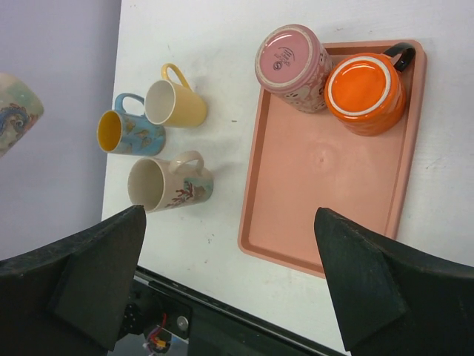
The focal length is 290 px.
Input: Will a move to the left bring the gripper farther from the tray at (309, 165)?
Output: yes
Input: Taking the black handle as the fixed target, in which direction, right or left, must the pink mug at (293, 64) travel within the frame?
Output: right
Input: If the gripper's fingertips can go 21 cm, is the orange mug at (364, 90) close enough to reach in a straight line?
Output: no
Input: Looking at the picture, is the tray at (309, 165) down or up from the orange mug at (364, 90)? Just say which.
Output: down
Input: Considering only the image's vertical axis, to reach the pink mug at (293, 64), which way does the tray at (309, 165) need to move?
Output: up
